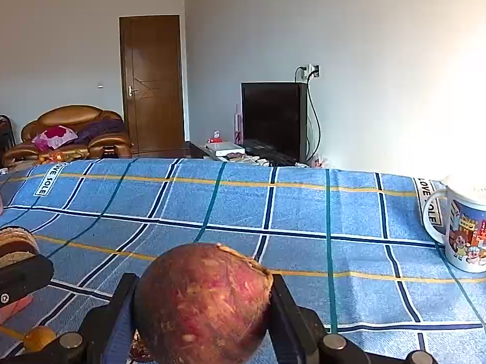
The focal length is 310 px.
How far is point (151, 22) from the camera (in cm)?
390.4
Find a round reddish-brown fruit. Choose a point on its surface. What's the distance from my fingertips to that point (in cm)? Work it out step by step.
Where the fingertips would meet: at (202, 286), depth ≈ 12.9 cm
Round reddish-brown fruit: at (203, 295), depth ≈ 8.9 cm
Forward = object depth - fingertip depth = 8.9 - 12.9 = -4.0 cm
Right of the fingertips ≈ 0.0 cm
Down from the fingertips ≈ -0.8 cm
Total distance = sqrt(forward^2 + right^2 + down^2) = sqrt((-4.0)^2 + 0.0^2 + (-0.8)^2) = 4.1 cm
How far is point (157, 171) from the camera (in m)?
0.476
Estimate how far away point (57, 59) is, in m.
3.647
